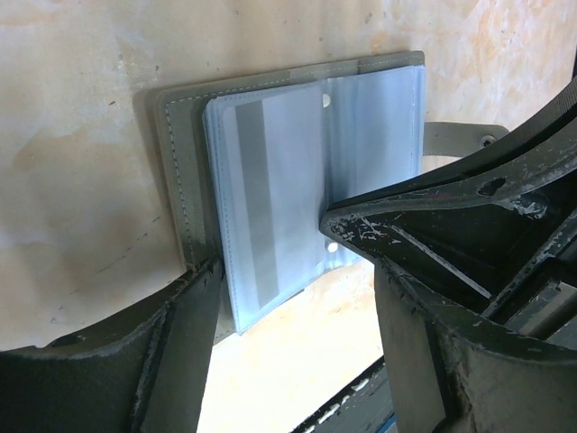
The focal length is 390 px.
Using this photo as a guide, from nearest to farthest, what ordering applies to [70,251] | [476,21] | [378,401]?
[70,251]
[476,21]
[378,401]

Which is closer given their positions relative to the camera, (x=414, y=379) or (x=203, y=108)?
(x=414, y=379)

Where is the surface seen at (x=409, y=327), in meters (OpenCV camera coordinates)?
(0.032, 0.029, 0.102)

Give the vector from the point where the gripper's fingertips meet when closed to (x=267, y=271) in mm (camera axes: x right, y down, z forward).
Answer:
(-12, 5, 22)

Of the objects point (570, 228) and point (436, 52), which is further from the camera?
point (436, 52)

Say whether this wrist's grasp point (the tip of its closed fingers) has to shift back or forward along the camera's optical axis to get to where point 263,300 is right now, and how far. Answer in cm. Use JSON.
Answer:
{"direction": "forward", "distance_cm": 2.5}

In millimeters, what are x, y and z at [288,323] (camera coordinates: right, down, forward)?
(0, 55, 200)

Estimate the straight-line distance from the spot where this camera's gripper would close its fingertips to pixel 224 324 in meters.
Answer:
0.045

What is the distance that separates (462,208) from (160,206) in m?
0.110

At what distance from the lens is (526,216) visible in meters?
0.131

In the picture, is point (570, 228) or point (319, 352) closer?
point (570, 228)

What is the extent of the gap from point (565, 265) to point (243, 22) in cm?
13.9

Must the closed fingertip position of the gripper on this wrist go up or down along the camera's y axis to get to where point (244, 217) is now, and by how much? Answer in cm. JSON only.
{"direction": "up", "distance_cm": 1.9}

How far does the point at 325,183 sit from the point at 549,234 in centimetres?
9.4

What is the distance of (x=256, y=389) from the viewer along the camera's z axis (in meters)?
0.196

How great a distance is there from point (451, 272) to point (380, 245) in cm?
3.2

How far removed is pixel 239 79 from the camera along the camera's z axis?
0.470 ft

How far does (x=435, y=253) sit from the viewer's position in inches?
6.17

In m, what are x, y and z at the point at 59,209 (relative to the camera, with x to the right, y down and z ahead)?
(-0.067, -0.002, 0.115)

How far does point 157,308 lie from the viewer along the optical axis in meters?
0.095

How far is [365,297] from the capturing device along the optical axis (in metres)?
0.246

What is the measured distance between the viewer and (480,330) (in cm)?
8.0

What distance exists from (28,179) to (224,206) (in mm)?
62

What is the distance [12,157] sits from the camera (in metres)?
0.104

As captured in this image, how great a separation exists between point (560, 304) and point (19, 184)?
0.166 meters

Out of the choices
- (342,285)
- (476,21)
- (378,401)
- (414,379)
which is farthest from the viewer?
(378,401)

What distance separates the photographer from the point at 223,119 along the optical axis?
13.9 centimetres
